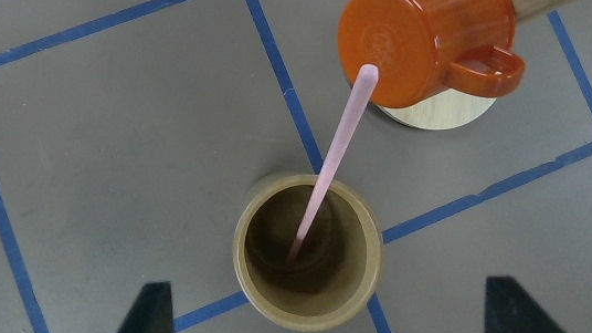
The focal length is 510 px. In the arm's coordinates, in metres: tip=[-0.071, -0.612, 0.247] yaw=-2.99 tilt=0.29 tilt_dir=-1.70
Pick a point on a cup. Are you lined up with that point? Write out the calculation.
Cup: pixel (315, 293)
Going straight down, the gripper lands at: (280, 232)
Offset right in the picture ≈ 0.018 m
Offset up in the picture ≈ -0.033 m
Picture right, in the arm's axes = (cos(yaw), sin(yaw)) = (cos(-2.99), sin(-2.99)) = (-0.989, -0.151)
Picture up, in the arm's axes = (-sin(yaw), cos(yaw)) = (0.151, -0.989)
Move = offset right × picture right + offset up × picture up = 0.018 × (-0.989, -0.151) + (-0.033) × (0.151, -0.989) = (-0.023, 0.030) m
Goal = tip + move = (-0.071, -0.612) + (-0.023, 0.030) = (-0.094, -0.582) m
Distance to move = √((-0.023)² + 0.030²) = 0.038 m
Lined up (within 0.02 m)? 0.038 ≥ 0.02, so no
